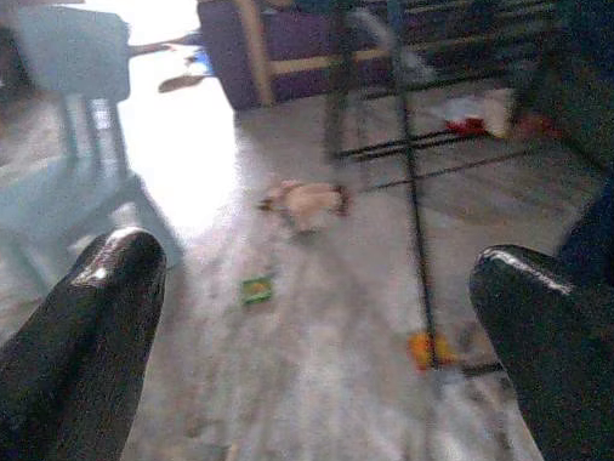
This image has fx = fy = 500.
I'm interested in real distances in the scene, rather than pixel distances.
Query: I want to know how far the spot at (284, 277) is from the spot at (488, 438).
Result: 51.8 cm
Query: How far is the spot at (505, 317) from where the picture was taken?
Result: 9.3 cm
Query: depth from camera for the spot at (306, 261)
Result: 113.1 cm
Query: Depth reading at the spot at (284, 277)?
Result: 110.2 cm
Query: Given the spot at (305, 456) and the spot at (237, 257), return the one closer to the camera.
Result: The spot at (305, 456)
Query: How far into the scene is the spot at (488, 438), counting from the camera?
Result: 78.8 cm
